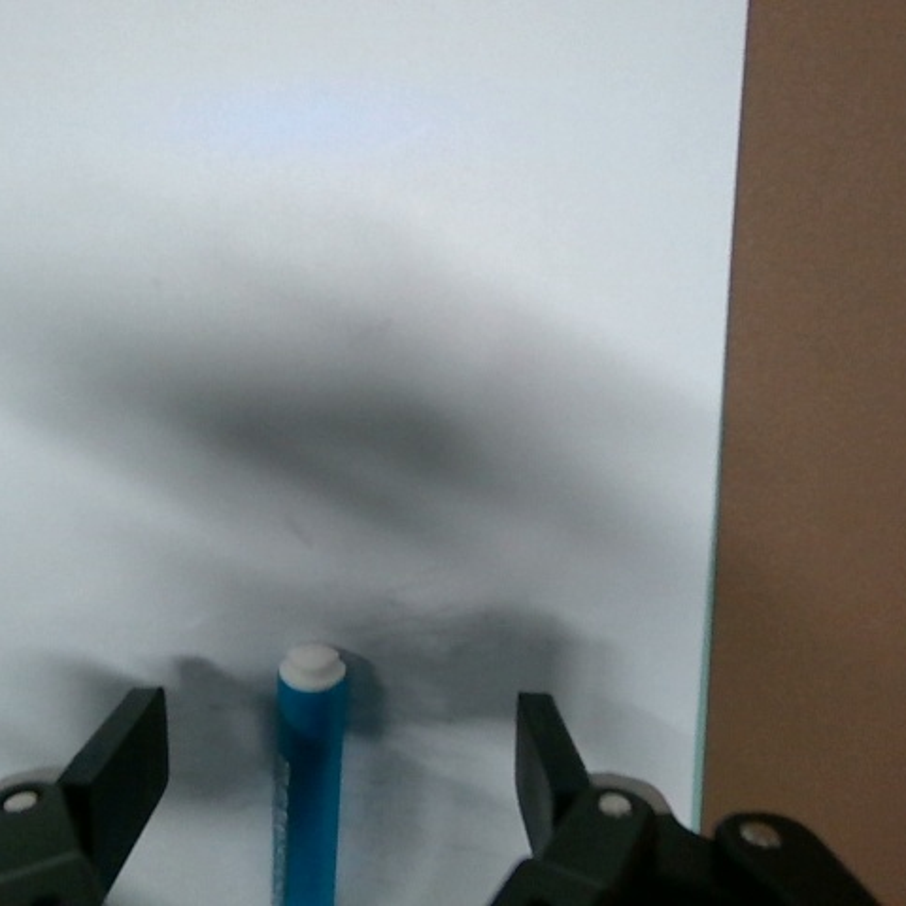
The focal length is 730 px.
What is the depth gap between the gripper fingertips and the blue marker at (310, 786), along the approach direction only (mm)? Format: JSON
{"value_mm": 6}
